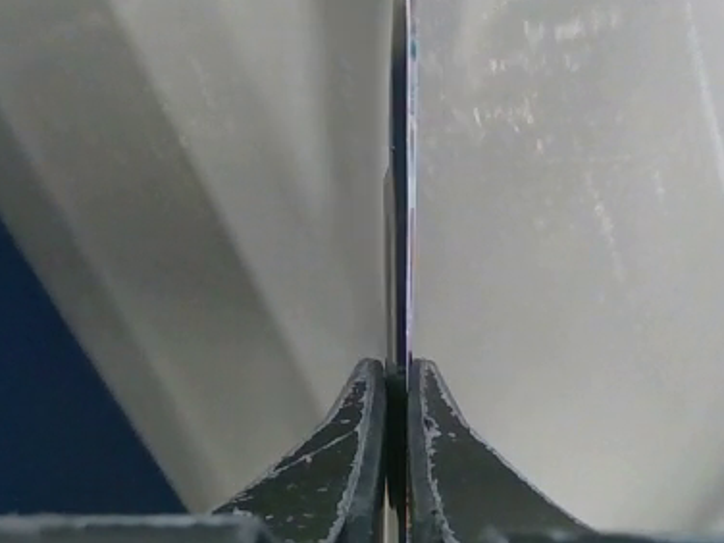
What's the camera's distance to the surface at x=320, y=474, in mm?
About 90 millimeters.

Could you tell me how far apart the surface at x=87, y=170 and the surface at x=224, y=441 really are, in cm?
About 6.3 centimeters.

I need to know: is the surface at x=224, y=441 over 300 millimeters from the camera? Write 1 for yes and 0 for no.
0

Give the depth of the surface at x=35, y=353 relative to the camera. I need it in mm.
About 135 millimeters.

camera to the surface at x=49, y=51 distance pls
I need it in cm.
About 13.9 centimeters.

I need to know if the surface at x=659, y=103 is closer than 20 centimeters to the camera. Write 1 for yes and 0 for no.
1

